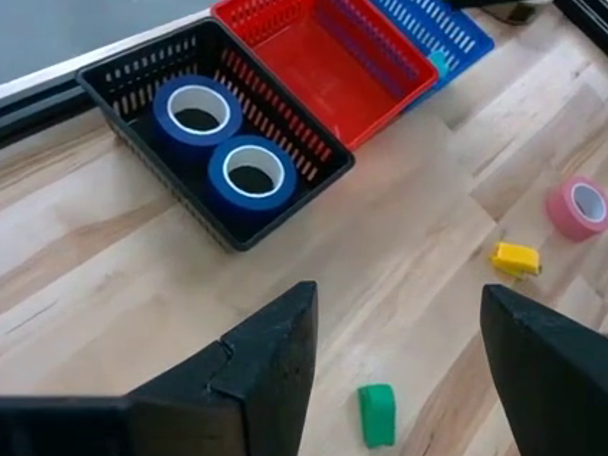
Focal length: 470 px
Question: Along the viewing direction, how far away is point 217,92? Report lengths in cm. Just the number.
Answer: 36.0

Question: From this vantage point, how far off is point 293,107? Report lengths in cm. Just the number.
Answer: 34.3

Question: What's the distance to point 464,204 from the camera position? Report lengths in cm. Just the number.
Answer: 41.6

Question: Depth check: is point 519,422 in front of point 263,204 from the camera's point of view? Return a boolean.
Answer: true

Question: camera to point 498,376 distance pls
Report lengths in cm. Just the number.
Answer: 9.2

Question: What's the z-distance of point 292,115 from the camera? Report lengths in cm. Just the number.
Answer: 34.9

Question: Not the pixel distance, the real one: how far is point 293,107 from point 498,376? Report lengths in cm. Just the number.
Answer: 28.2

